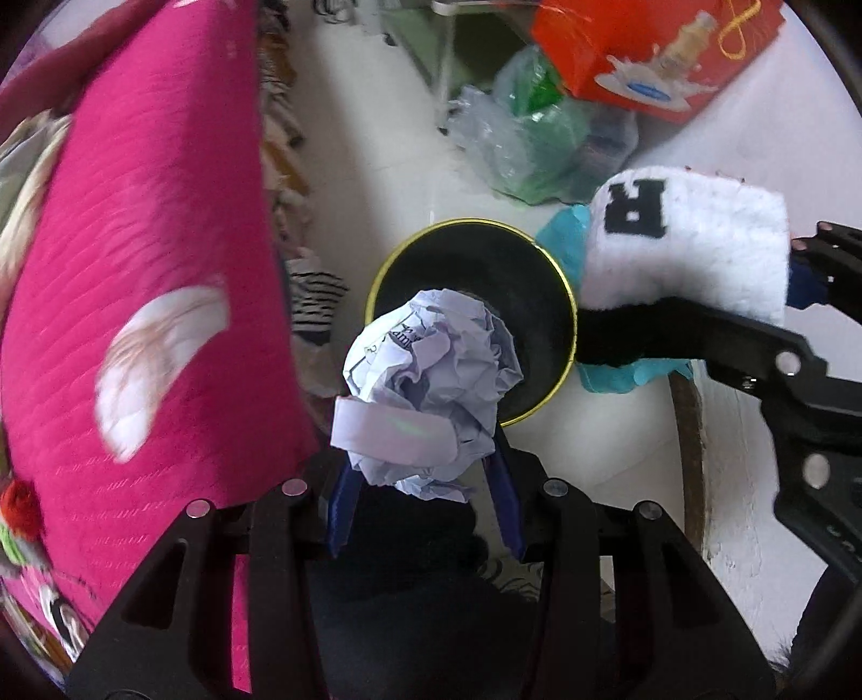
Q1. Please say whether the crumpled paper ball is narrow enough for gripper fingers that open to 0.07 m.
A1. yep

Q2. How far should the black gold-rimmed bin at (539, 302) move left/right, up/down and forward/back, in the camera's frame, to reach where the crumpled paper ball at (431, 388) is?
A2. left: 0.161 m, then down: 0.070 m, then back: 0.357 m

